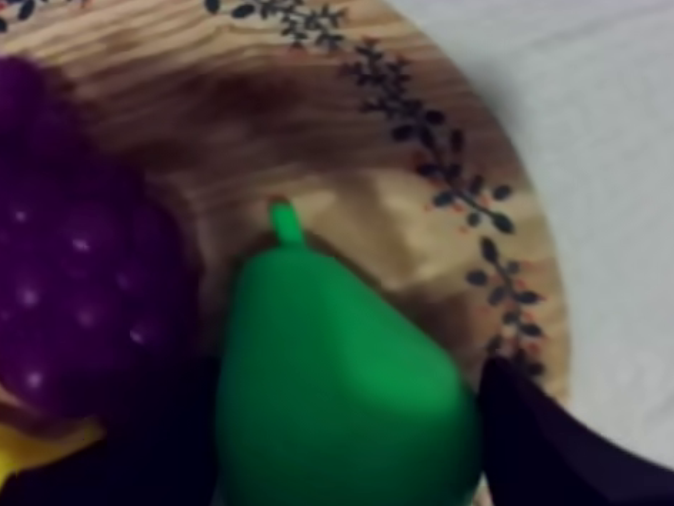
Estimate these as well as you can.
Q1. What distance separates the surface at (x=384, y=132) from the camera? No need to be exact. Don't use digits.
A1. Seventeen centimetres

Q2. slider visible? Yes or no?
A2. No

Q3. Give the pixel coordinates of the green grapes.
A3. Can't see any green grapes

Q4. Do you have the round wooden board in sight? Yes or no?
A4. Yes

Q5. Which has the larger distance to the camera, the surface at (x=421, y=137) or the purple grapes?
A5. The surface at (x=421, y=137)

